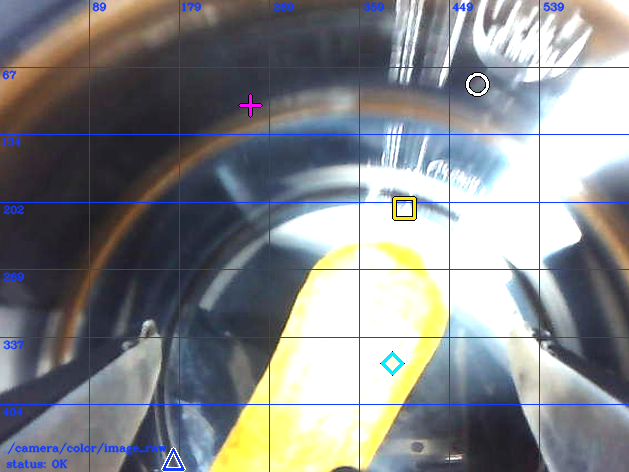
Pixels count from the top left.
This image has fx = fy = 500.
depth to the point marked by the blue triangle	178 mm
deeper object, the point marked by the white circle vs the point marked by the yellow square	the point marked by the yellow square
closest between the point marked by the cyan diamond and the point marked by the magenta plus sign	the point marked by the cyan diamond
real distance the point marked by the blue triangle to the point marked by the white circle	161 mm
